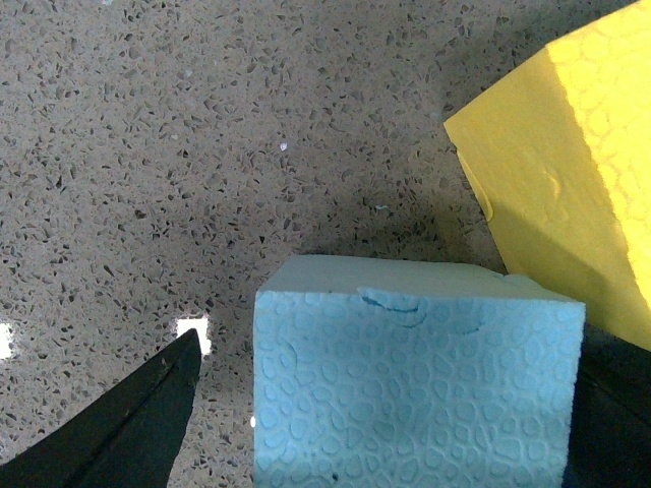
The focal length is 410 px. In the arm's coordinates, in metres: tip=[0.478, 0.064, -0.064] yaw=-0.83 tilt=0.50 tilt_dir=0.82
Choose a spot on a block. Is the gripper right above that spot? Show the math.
Block: at (417, 375)
Spot straight below the gripper: (357, 339)
Error right in the picture ≈ 0.009 m
Error up in the picture ≈ 0.001 m
Picture right, in the arm's axes = (cos(yaw), sin(yaw)) = (cos(-0.83), sin(-0.83)) = (0.675, -0.738)
Picture up, in the arm's axes = (-sin(yaw), cos(yaw)) = (0.738, 0.675)
Move = error right · picture right + error up · picture up = 0.009 · (0.675, -0.738) + 0.001 · (0.738, 0.675) = (0.007, -0.006) m
Target = tip + move = (0.478, 0.064) + (0.007, -0.006) = (0.485, 0.058) m
Distance to move = √(0.007² + (-0.006)²) = 0.009 m
Lined up (within 0.02 m)? 0.009 < 0.02, so yes
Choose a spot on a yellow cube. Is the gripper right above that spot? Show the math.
Yellow cube: at (570, 162)
Spot straight below the gripper: (357, 339)
Error right in the picture ≈ 0.036 m
Error up in the picture ≈ 0.039 m
Picture right, in the arm's axes = (cos(yaw), sin(yaw)) = (cos(-0.83), sin(-0.83)) = (0.675, -0.738)
Picture up, in the arm's axes = (-sin(yaw), cos(yaw)) = (0.738, 0.675)
Move = error right · picture right + error up · picture up = 0.036 · (0.675, -0.738) + 0.039 · (0.738, 0.675) = (0.053, 0.000) m
Target = tip + move = (0.478, 0.064) + (0.053, 0.000) = (0.531, 0.064) m
Distance to move = √(0.053² + 0.000²) = 0.053 m
Lined up (within 0.02 m)? 0.053 ≥ 0.02, so no
